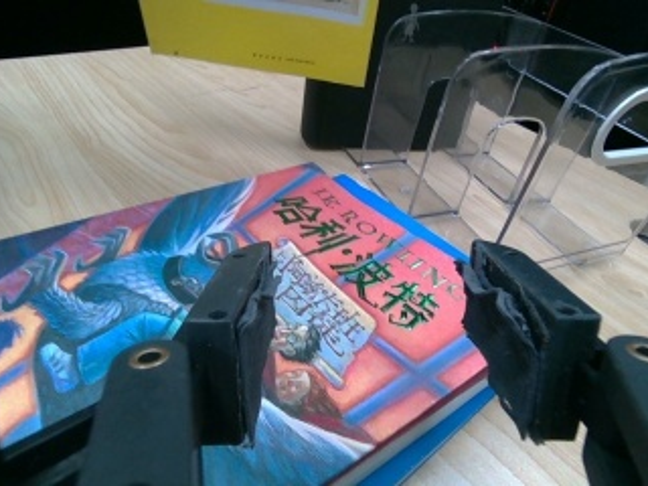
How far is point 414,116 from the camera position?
36.5cm

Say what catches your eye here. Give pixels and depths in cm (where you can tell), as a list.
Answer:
- clear stand (555, 130)
- illustrated book (128, 292): 18.5 cm
- yellow book (262, 31): 29.4 cm

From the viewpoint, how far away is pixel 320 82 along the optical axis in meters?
0.357

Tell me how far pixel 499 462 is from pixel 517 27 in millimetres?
316

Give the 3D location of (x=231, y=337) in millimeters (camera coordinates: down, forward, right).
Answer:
(15, 68, -14)

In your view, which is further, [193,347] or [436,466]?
[436,466]

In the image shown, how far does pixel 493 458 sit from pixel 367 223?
0.126m

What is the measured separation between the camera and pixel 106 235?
20.9 cm

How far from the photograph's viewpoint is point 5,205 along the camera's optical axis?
28.7 cm

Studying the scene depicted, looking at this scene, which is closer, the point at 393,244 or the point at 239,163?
the point at 393,244

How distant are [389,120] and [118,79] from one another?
289 mm

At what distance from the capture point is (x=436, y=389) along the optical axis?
16.2 centimetres

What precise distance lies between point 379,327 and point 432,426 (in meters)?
0.043

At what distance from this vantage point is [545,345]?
69 mm

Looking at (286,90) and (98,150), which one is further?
(286,90)

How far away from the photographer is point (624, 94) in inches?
7.88

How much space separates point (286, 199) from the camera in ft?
0.805

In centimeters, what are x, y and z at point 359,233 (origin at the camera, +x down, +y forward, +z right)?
(-0.5, 22.7, 1.9)
